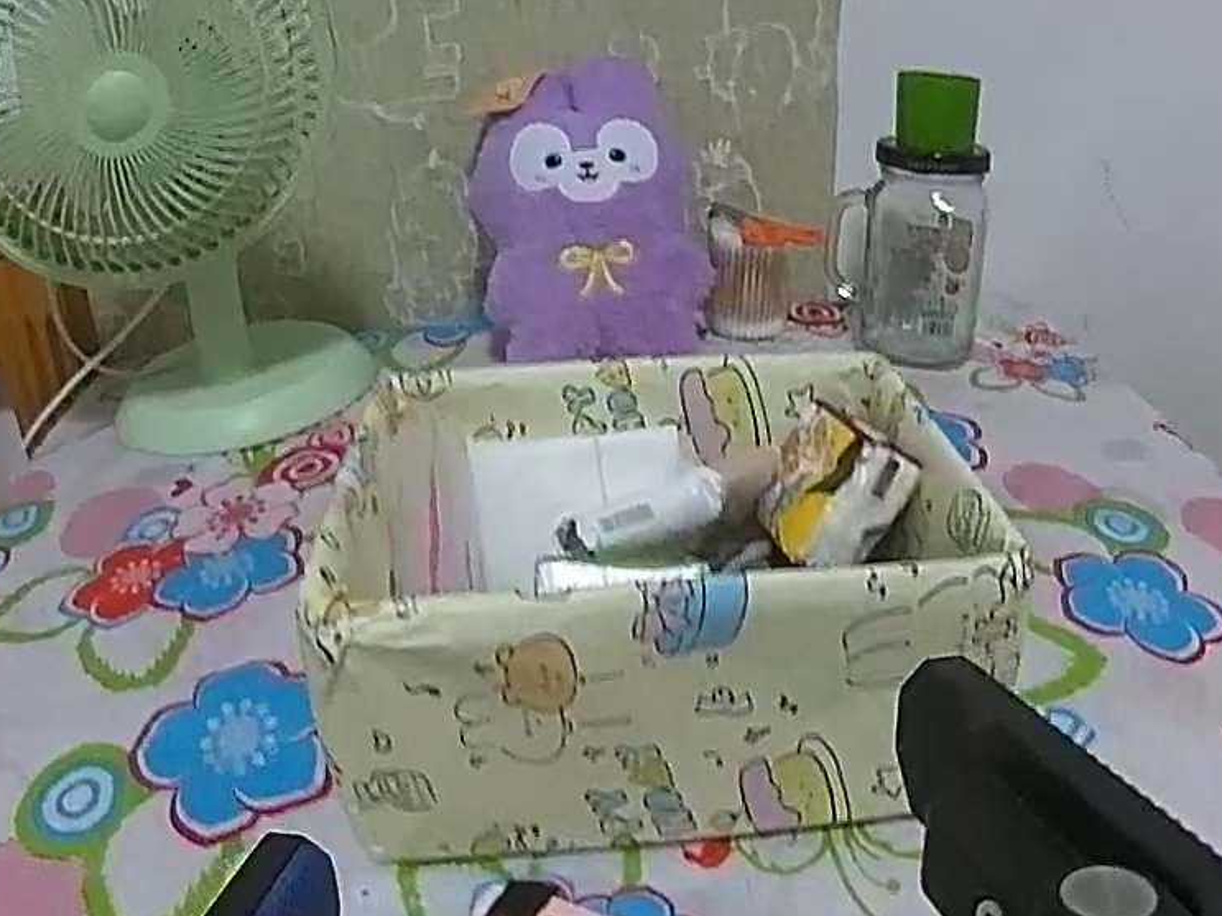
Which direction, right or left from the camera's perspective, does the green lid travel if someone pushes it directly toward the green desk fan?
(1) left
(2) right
1

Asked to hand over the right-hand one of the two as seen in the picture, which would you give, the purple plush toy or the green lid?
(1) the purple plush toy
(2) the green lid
2

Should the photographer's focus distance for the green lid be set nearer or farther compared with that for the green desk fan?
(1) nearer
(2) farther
2

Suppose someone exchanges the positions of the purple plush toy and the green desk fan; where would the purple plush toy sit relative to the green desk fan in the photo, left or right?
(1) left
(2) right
1

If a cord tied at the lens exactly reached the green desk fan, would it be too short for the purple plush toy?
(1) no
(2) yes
2

